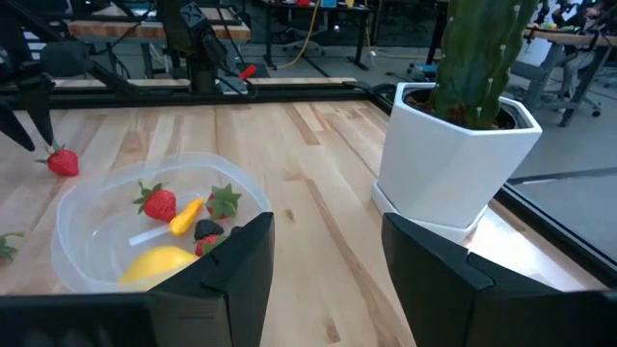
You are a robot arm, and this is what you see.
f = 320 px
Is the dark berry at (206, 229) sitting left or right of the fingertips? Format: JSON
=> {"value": "left"}
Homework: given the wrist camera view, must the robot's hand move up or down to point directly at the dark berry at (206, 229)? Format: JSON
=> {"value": "down"}
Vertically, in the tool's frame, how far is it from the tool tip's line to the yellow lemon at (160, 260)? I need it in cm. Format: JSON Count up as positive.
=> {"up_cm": -8.8}
